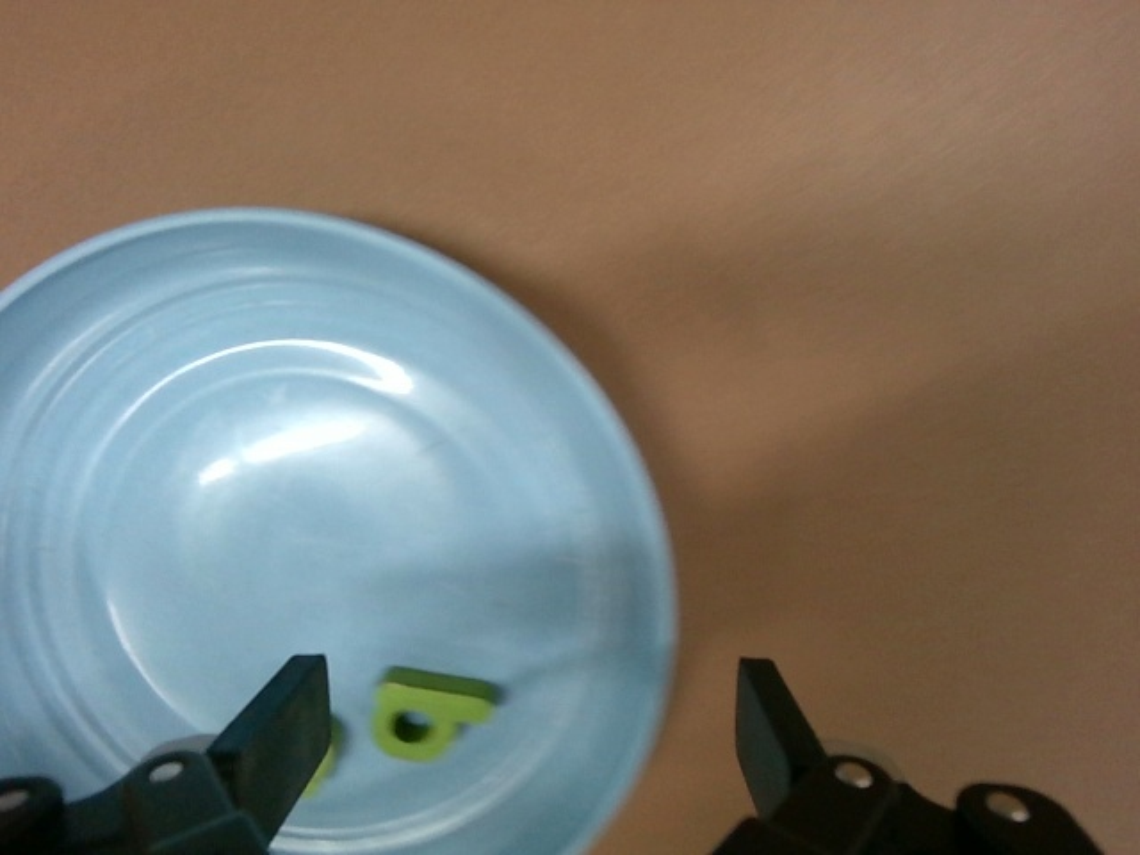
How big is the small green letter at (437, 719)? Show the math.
Real size ≈ 2.8 cm
Edges: (373, 709), (473, 725)
Size in the image = √((473 - 373)² + (725 - 709)²) = 101 px
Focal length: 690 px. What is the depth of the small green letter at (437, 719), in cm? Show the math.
Depth = focal length · real size / size in the image = 690 · 2.8 / 101 = 19.1 cm
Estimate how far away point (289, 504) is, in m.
0.190
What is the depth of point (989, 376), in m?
0.185
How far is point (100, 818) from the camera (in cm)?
10.1
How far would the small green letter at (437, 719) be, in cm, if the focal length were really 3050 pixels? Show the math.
Depth = focal length · real size / size in the image = 3050 · 2.8 / 101 = 84.6 cm
